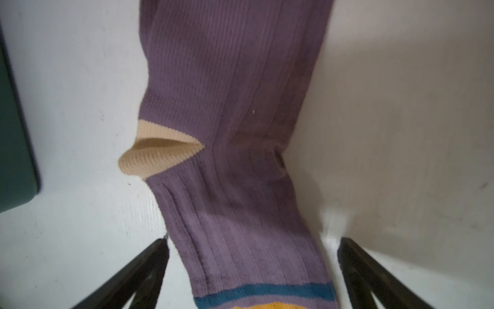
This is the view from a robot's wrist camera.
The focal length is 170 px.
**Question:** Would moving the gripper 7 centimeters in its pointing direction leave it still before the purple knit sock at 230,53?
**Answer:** no

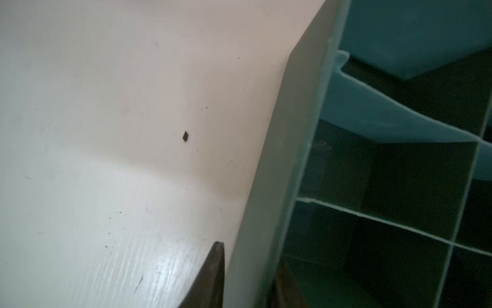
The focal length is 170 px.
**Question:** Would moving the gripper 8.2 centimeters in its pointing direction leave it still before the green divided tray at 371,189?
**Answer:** no

